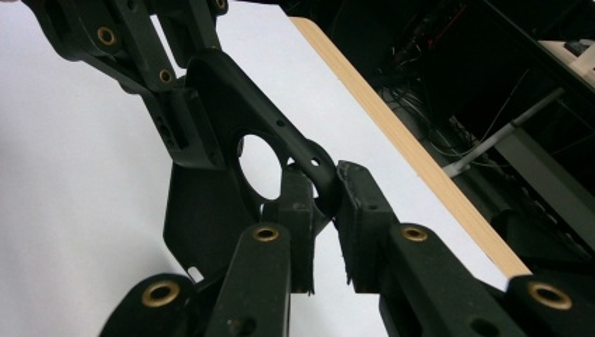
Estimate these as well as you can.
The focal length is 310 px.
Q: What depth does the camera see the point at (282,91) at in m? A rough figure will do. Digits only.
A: 0.42
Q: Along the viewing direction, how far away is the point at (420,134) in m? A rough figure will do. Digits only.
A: 1.76
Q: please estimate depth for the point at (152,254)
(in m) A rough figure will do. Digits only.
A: 0.23
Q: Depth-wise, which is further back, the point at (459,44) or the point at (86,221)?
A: point at (459,44)
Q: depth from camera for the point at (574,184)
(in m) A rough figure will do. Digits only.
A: 1.31
